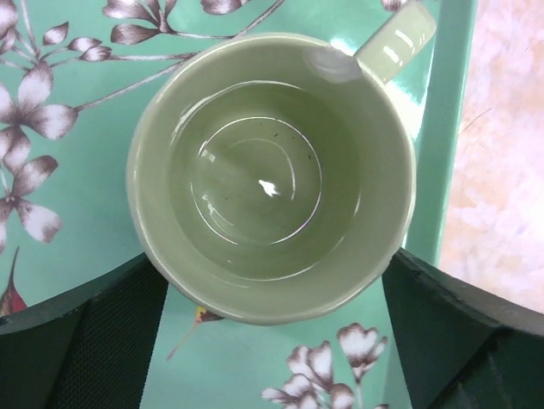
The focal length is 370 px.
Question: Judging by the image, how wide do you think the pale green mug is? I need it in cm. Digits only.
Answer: 8.6

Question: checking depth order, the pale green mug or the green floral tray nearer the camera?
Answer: pale green mug

